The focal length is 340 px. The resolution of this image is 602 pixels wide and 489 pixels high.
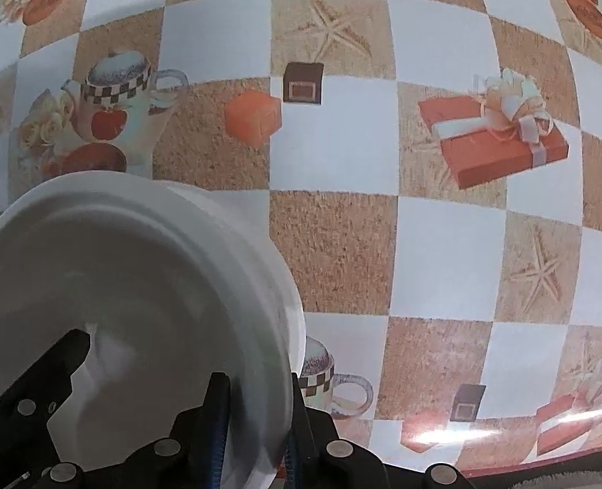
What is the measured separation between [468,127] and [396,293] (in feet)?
0.319

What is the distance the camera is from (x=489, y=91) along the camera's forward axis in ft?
0.502

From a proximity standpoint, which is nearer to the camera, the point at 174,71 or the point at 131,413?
the point at 131,413

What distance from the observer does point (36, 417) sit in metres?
0.071

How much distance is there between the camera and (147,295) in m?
0.114

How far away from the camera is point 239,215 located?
167 mm

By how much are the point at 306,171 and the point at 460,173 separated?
3.13 inches

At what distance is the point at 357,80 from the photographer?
0.158 meters

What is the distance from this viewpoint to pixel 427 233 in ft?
0.536

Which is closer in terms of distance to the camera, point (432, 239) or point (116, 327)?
point (116, 327)

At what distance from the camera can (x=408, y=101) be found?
157 millimetres

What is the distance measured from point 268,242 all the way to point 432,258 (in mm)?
83

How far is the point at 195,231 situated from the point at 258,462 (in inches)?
2.63

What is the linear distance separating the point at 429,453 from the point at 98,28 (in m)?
0.347

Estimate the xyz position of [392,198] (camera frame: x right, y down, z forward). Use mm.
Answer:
(46, -23, 163)

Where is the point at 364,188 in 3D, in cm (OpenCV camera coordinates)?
(3.2, -2.8, 16.3)

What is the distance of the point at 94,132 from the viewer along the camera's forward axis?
16.6 cm

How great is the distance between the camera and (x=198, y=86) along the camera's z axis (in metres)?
0.162

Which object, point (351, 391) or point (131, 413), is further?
point (351, 391)

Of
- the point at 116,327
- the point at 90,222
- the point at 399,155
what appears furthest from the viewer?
the point at 399,155

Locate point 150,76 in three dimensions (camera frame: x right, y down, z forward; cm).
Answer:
(-8.0, -9.9, 16.2)

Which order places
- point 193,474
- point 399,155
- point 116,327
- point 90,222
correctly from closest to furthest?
point 193,474, point 90,222, point 116,327, point 399,155

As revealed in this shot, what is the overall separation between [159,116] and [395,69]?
0.127 m
